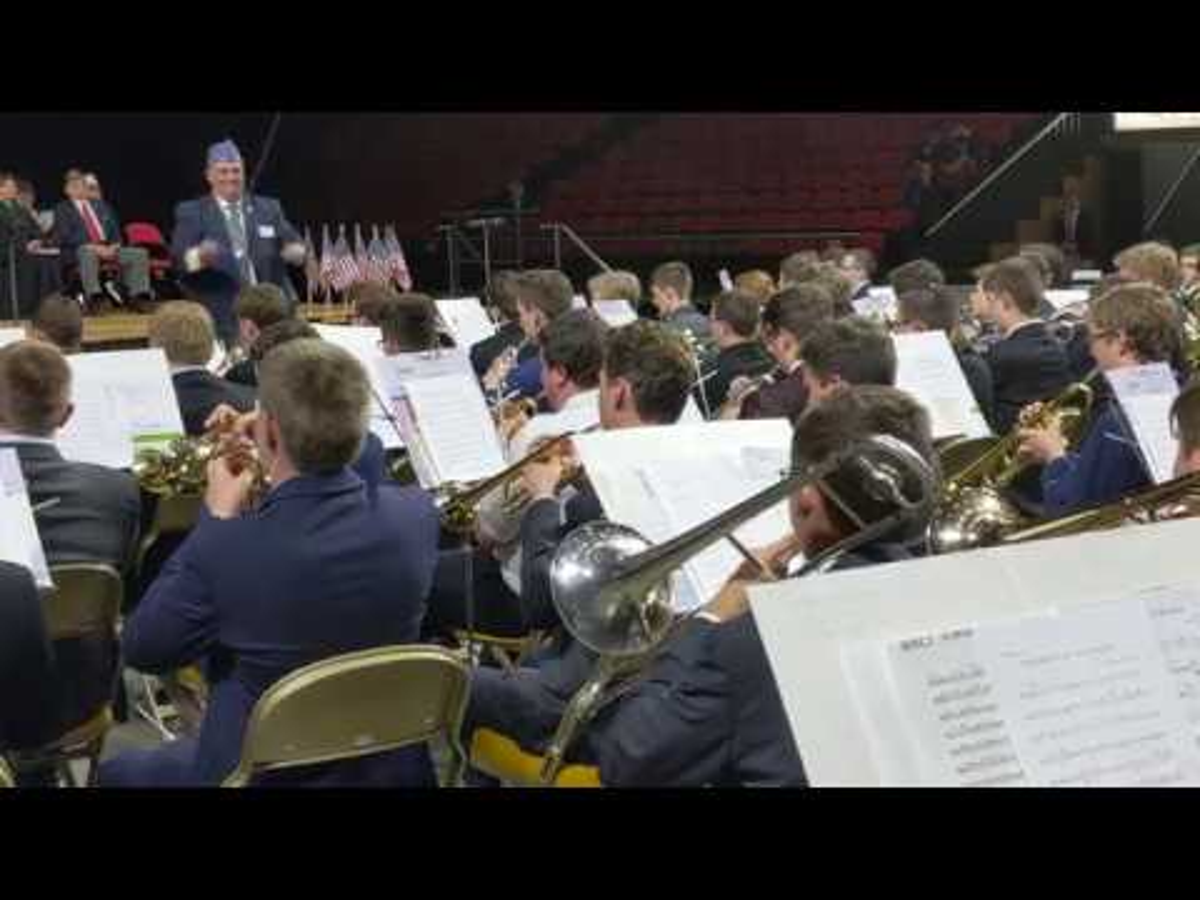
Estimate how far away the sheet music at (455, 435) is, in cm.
401.2
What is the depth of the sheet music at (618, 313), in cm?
723.2
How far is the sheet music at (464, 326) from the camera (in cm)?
707.4
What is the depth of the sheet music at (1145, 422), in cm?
368.2
